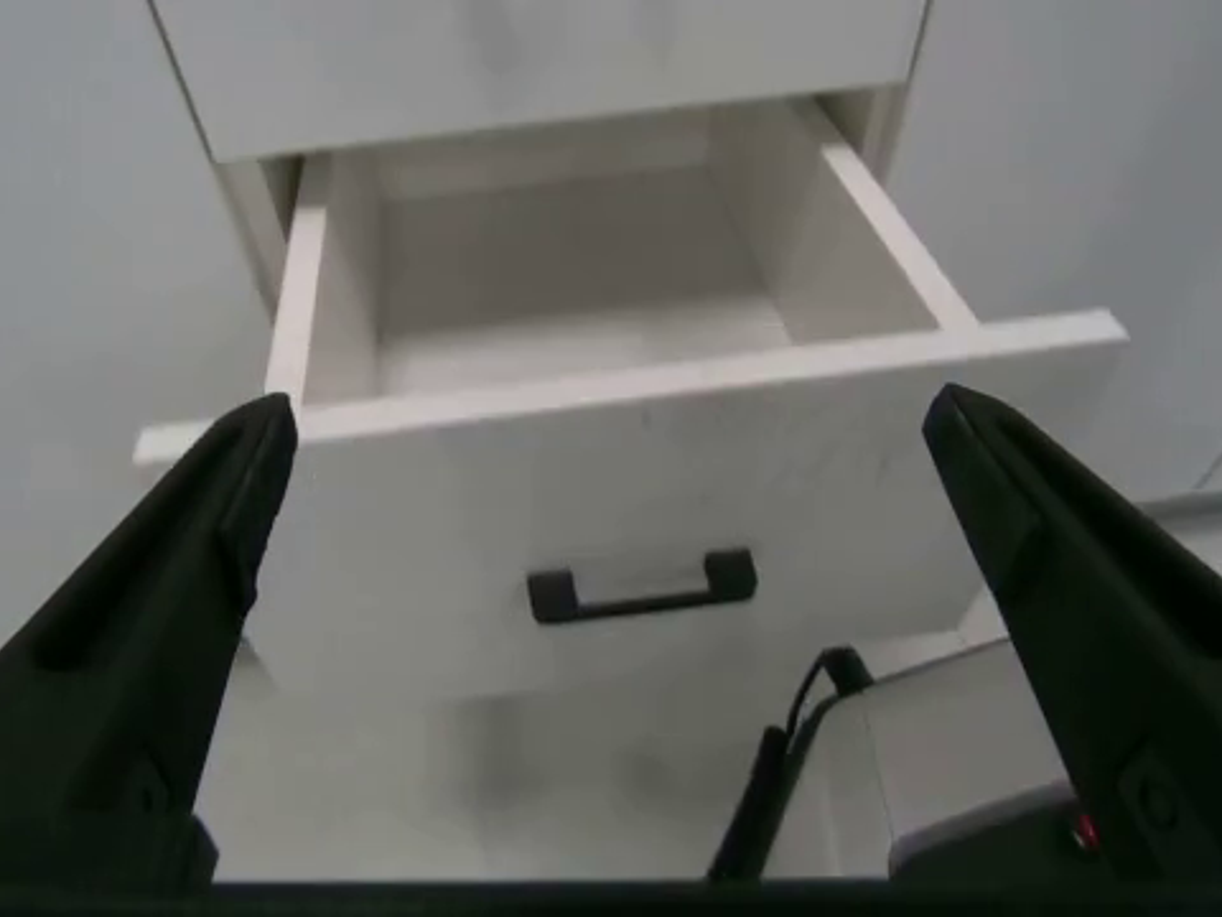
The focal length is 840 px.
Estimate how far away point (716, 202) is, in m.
0.67
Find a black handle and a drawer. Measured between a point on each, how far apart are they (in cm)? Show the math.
Black handle: at (726, 564), depth ~ 37.9 cm
Drawer: at (314, 75), depth ~ 40.6 cm
Gap across the image ~ 30.6 cm
Depth gap = 40.6 - 37.9 = 2.7 cm
Distance = sqrt(gap across the image**2 + depth gap**2) = sqrt(30.6**2 + 2.7**2) = 30.7 cm
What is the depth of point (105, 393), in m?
0.53
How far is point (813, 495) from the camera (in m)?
0.36
